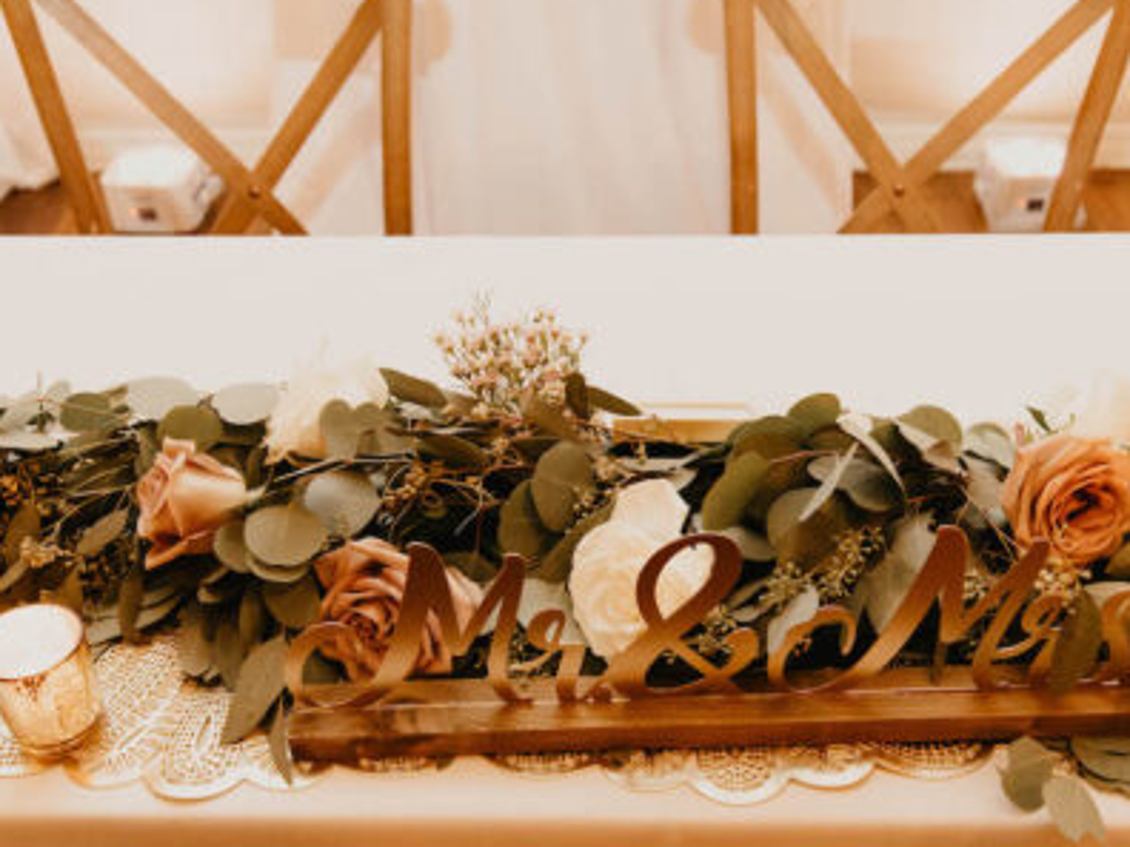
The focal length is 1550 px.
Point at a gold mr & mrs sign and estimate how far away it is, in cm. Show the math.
Position in the image: (723, 668)
Edge pixels: (283, 685), (1125, 651)
Span in the image = √((1125 − 283)² + (685 − 651)²) = 843 px
True span ≈ 43.7 cm
Distance from the camera = focal length × true span / span in the image = 1550 × 43.7 / 843 = 80.3 cm
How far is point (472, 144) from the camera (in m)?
2.04
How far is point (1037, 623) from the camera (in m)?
0.80
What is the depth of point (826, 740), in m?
0.81
